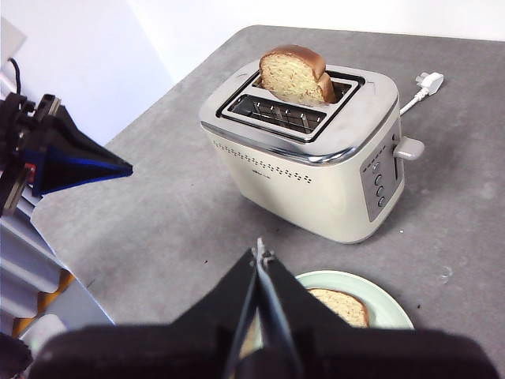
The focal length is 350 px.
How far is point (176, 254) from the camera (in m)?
0.577
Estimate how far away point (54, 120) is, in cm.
34.7
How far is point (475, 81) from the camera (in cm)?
60.7
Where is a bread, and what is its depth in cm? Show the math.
Pixel: (292, 70)
Opposite edges: (294, 45), (299, 102)
Apparent span = sqrt((299 - 294)**2 + (102 - 45)**2) = 57 px
True span ~ 6.7 cm
Depth = focal length * true span / apparent span = 350 * 6.7 / 57 = 41.1 cm
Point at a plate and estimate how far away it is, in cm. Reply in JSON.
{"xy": [387, 315], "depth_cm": 41.4}
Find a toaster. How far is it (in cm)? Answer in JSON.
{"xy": [321, 165], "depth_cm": 36.3}
